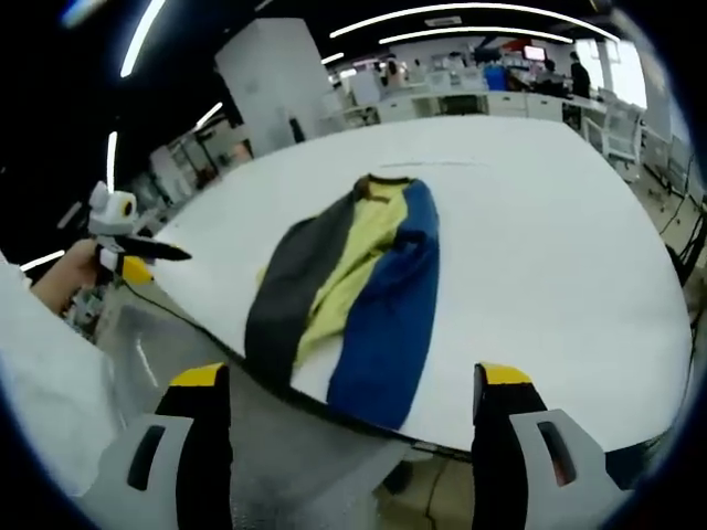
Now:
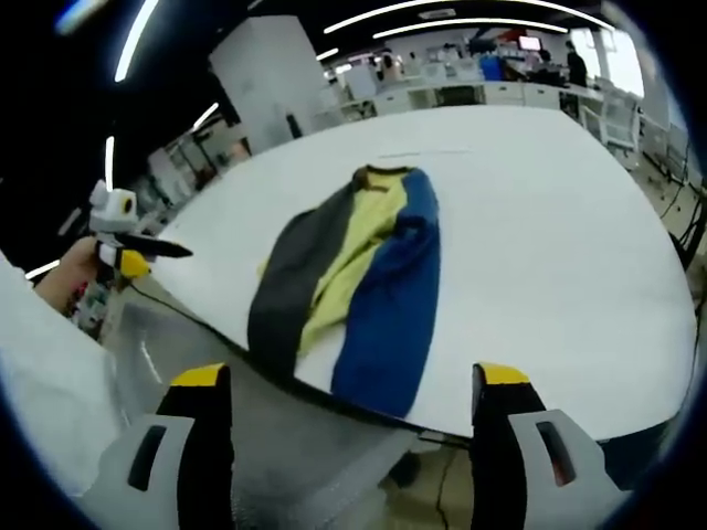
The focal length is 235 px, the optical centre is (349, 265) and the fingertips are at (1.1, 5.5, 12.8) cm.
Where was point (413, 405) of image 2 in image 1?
[408, 417]
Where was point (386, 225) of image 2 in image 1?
[386, 238]
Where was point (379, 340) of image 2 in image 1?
[376, 353]
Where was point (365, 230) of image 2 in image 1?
[365, 242]
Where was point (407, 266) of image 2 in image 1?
[406, 280]
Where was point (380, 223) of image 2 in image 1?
[380, 236]
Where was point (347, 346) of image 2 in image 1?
[344, 358]
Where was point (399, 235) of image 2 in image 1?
[399, 249]
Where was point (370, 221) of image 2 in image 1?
[370, 233]
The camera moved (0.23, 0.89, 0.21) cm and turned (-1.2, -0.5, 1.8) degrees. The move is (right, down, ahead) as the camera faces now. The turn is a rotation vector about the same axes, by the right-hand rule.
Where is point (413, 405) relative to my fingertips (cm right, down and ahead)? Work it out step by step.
In image 1: (408, 417)
Lens distortion: too large to triangulate
Depth by eye ≈ 18.4 cm
Right of the camera ≈ 6.0 cm
Down from the camera ≈ 13.0 cm
From the fingertips = (right, down, depth) - fingertips = (6.0, 13.0, 18.4) - (1.1, 5.5, 12.8) = (4.9, 7.5, 5.6) cm
If I closed now, would that point be between the fingertips? no
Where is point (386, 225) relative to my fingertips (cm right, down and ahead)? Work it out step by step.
In image 1: (386, 238)
Lens distortion: small
Without the rotation = (386, 238) rotated by (1.2, 0.5, -1.8) degrees = (387, 232)
Parallax in y = 232 - 225 = 7 px, too small to triangulate
Depth by eye ≈ 33.3 cm
Right of the camera = (x - centre x) × depth / focal length = (386 - 349) × 33.3 / 235 = 5.2 cm
Down from the camera = (y - centre y) × depth / focal length = (225 - 265) × 33.3 / 235 = -5.7 cm
From the fingertips = (right, down, depth) - fingertips = (5.2, -5.7, 33.3) - (1.1, 5.5, 12.8) = (4.1, -11.2, 20.5) cm
If I closed now, would that point be between the fingertips? no
